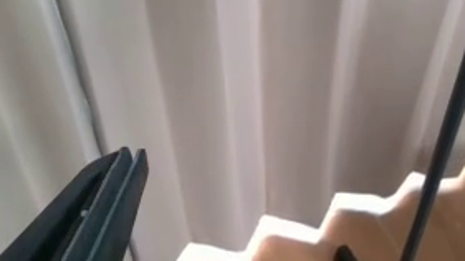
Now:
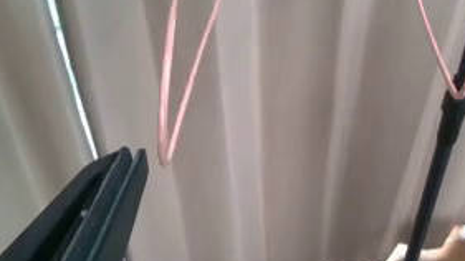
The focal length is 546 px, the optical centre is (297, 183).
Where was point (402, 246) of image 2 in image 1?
[417, 176]
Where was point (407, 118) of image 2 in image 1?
[432, 10]
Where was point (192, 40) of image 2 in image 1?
out of view
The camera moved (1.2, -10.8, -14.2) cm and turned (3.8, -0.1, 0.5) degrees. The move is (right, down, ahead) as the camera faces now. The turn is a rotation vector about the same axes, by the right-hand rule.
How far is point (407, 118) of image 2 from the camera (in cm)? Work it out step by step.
Match in image 1: (432, 10)
Lens distortion: small
Corrected for the turn = (432, 10) rotated by (-3.8, 0.1, -0.5) degrees = (429, 48)
Parallax in y = 48 - 118 = -70 px
Pixels from centre = 48 - 183 = -135 px
Depth = (focal length * move down - pixels from centre * move ahead) / parallax = (546 * (-10.8) - (-135) * (-14.2)) / (-70) = (-5896.8 - 1917) / (-70) = -7813.8 / (-70) = 111.6 cm
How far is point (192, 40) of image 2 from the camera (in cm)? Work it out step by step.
Match in image 1: out of view, so can't triangulate
Depth by eye: about 79.4 cm
